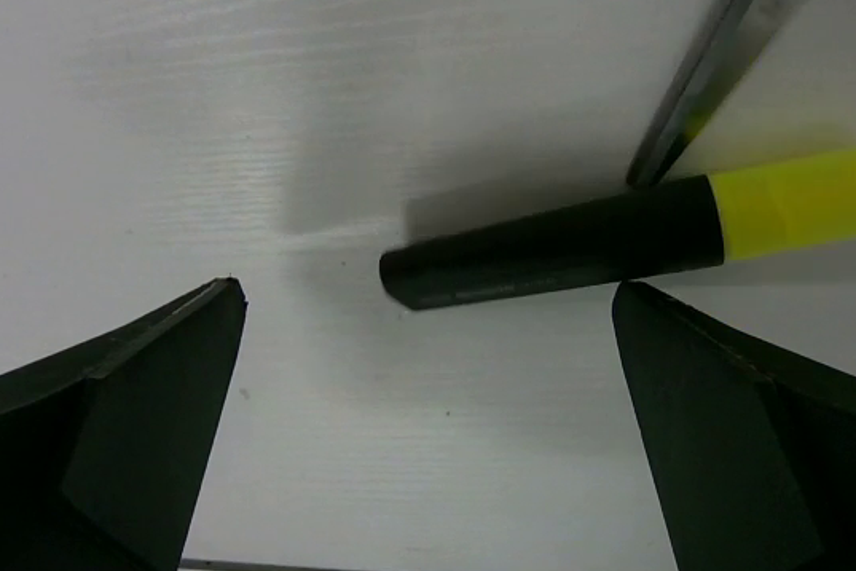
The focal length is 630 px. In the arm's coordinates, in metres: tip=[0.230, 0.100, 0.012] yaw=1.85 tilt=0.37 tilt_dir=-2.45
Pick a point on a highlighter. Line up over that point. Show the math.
Highlighter: pixel (705, 220)
Where the gripper would land: (425, 293)
Gap right in the picture ≈ 0.058 m
Gap up in the picture ≈ 0.028 m
Picture right, in the arm's axes = (cos(yaw), sin(yaw)) = (cos(1.85), sin(1.85)) = (-0.276, 0.961)
Picture up, in the arm's axes = (-sin(yaw), cos(yaw)) = (-0.961, -0.276)
Move = gap right × picture right + gap up × picture up = 0.058 × (-0.276, 0.961) + 0.028 × (-0.961, -0.276) = (-0.043, 0.048) m
New position = tip + move = (0.230, 0.100) + (-0.043, 0.048) = (0.187, 0.148) m
Length of the move = √((-0.043)² + 0.048²) = 0.064 m
Already lined up (within 0.02 m)? 0.064 ≥ 0.02, so no
